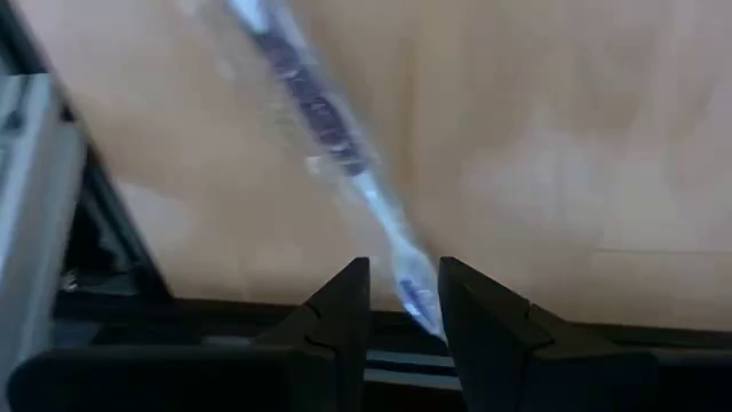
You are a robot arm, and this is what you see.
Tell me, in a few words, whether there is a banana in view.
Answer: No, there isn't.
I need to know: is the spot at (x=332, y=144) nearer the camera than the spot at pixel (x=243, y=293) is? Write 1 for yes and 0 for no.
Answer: 1
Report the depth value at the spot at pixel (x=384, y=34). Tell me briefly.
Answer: 10.3 centimetres.
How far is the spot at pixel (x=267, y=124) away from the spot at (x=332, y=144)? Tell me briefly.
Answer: I'd say 2.3 centimetres.
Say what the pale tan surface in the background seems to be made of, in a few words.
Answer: Light-coloured wood
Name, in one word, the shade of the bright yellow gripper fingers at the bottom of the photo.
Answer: Black
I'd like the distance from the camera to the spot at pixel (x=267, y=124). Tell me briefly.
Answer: 12.4 centimetres.
